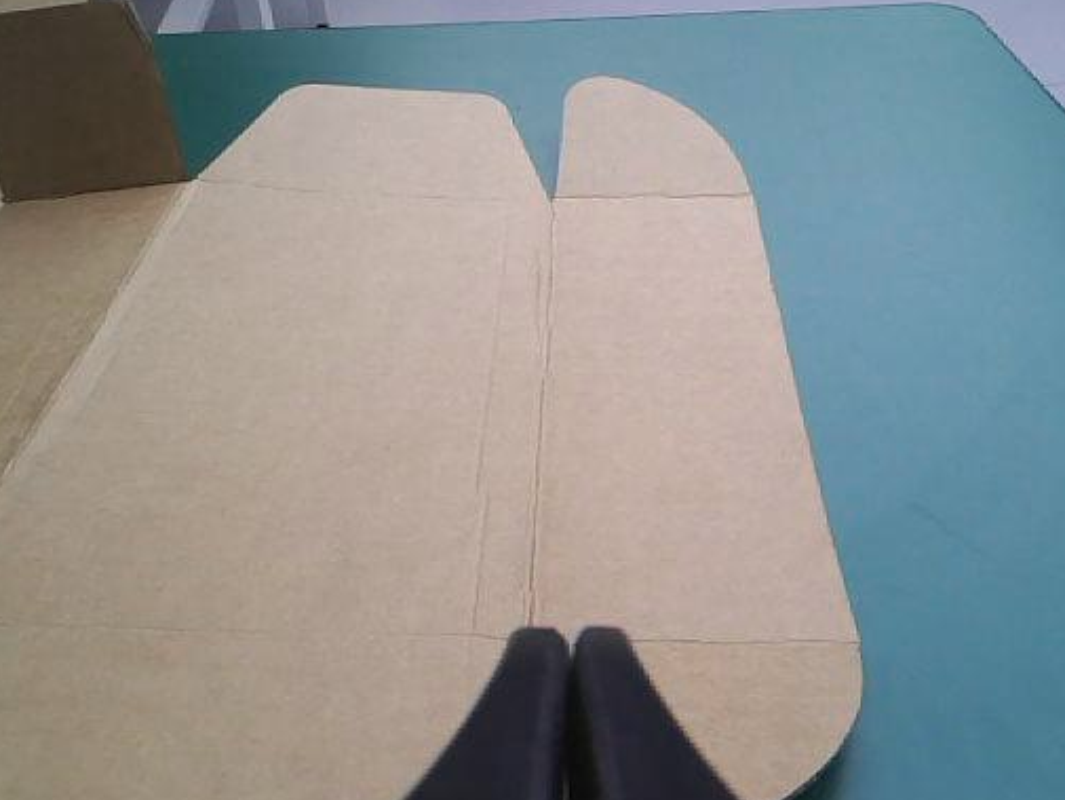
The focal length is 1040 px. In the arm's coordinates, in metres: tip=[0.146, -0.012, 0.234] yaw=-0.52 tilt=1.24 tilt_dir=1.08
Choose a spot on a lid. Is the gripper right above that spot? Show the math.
Lid: pixel (308, 433)
Where the gripper would land: below the image
Error right in the image ≈ -0.101 m
Error up in the image ≈ 0.219 m
Image right, in the arm's axes = (cos(yaw), sin(yaw)) = (cos(-0.52), sin(-0.52)) = (0.868, -0.497)
Image up, in the arm's axes = (-sin(yaw), cos(yaw)) = (0.497, 0.868)
Move = error right × image right + error up × image up = -0.101 × (0.868, -0.497) + 0.219 × (0.497, 0.868) = (0.021, 0.240) m
New position = tip + move = (0.146, -0.012) + (0.021, 0.240) = (0.167, 0.228) m
Length of the move = √(0.021² + 0.240²) = 0.241 m
Lined up (within 0.02 m)? 0.241 ≥ 0.02, so no
